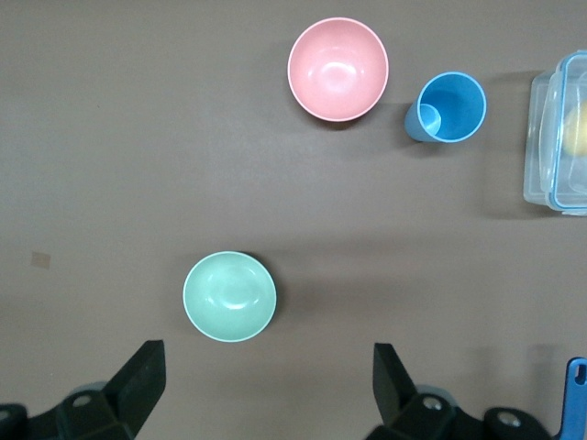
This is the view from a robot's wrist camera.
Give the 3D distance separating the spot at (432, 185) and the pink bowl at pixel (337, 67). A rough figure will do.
23 cm
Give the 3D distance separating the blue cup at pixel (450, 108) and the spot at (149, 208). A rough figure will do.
47 cm
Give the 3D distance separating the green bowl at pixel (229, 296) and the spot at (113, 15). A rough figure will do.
46 cm
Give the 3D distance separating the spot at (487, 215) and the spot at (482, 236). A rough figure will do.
3 cm
